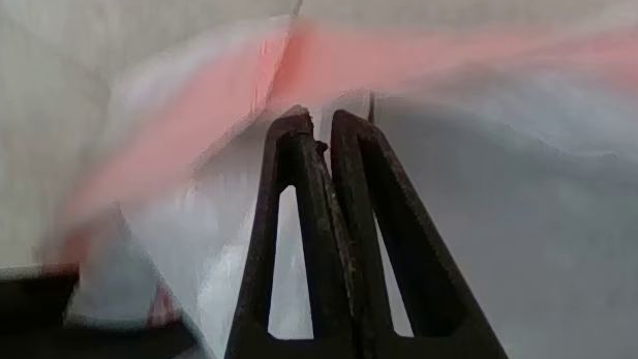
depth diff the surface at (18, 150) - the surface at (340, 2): 5.8 in
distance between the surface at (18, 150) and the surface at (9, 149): 0.5 in
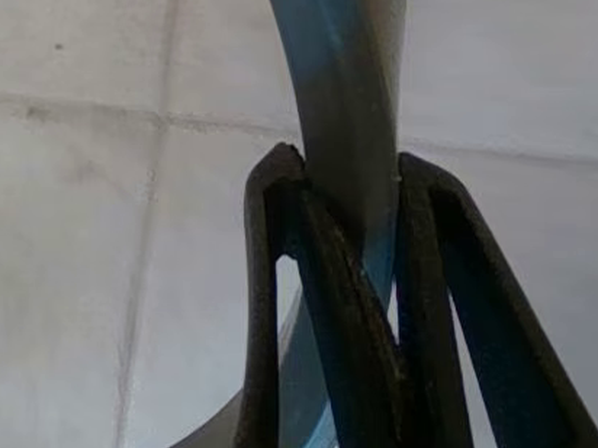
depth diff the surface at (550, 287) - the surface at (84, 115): 2.9 in
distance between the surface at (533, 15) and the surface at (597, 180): 2.8 in
